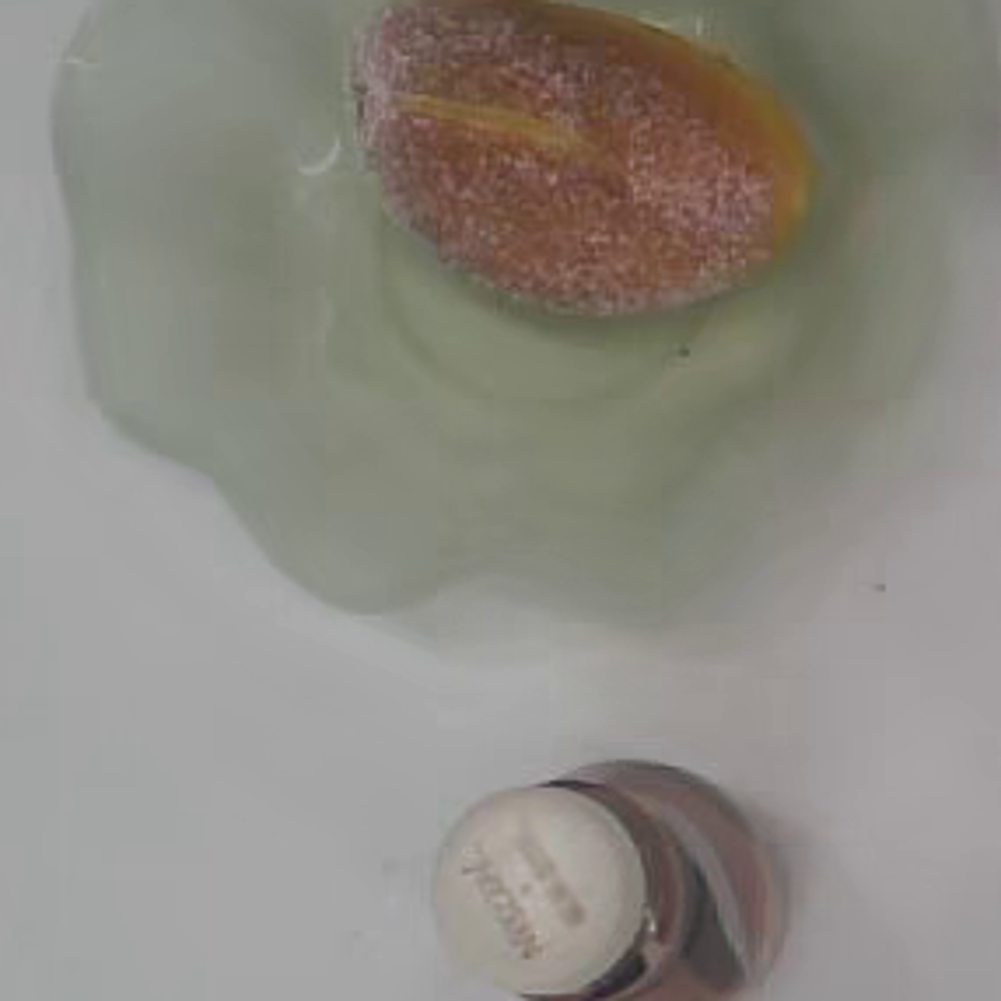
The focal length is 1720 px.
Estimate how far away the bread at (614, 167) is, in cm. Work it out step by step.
True size: about 10.7 cm
Endpoints: (359, 117), (805, 206)
Apparent size = sqrt((805 - 359)^2 + (206 - 117)^2) = 455 px
Depth = focal length * true size / apparent size = 1720 * 10.7 / 455 = 40.4 cm
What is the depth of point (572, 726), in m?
0.432
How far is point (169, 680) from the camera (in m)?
0.448
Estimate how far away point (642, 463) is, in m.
0.425
